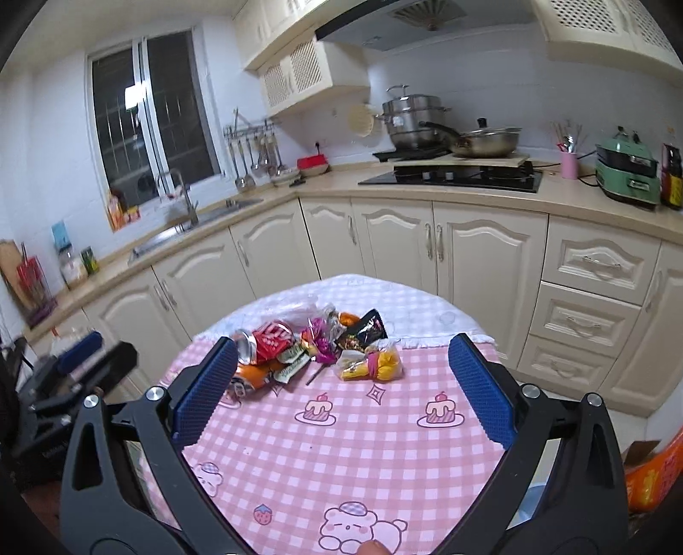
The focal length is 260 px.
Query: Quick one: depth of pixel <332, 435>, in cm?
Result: Pixel <332, 435> sits 26.6 cm from the camera.
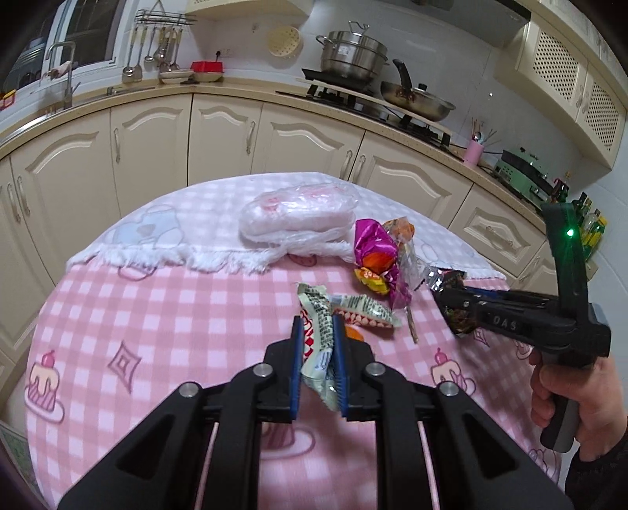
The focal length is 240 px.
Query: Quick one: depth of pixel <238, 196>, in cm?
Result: Pixel <238, 196> sits 27.2 cm from the camera.
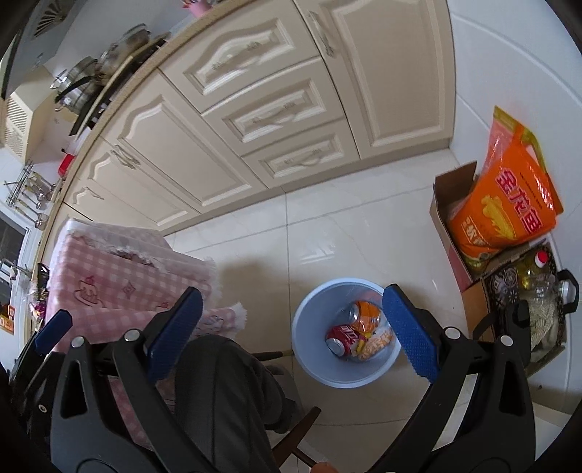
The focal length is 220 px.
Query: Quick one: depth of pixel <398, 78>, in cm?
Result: Pixel <398, 78> sits 51.8 cm from the camera.
